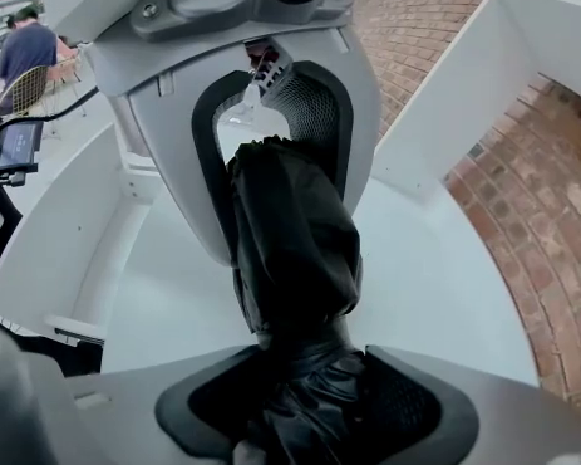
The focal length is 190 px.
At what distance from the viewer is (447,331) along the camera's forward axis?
0.235m

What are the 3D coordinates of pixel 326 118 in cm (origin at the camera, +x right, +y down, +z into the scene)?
(1.8, -6.3, 9.7)

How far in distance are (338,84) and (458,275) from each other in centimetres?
47.0

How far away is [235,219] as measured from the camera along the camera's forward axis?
0.328 feet

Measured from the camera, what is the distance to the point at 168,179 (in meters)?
0.078

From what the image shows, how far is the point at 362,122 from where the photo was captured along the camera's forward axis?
0.091 m

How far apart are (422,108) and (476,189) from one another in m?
0.289

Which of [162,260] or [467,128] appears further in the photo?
[467,128]

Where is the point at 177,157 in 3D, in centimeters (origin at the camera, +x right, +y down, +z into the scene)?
(-4.8, -3.2, 7.6)

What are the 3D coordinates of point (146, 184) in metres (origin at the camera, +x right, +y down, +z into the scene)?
(-0.323, -0.113, 0.381)

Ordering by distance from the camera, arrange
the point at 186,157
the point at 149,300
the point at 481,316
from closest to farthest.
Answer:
the point at 186,157 < the point at 149,300 < the point at 481,316

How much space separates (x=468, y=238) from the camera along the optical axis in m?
0.336

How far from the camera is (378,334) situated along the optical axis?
21.2cm

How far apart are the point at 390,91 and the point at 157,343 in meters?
1.216

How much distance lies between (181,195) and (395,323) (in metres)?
0.288

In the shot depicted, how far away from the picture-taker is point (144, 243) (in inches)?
8.13

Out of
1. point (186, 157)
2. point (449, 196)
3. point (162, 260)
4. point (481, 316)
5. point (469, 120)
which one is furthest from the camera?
point (449, 196)

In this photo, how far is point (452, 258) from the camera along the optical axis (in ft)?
1.188

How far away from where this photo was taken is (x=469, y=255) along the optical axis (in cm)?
32.5

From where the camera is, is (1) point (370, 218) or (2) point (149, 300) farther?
(1) point (370, 218)

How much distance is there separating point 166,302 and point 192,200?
0.151 meters

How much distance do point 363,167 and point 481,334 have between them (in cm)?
43.6

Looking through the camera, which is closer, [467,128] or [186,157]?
[186,157]
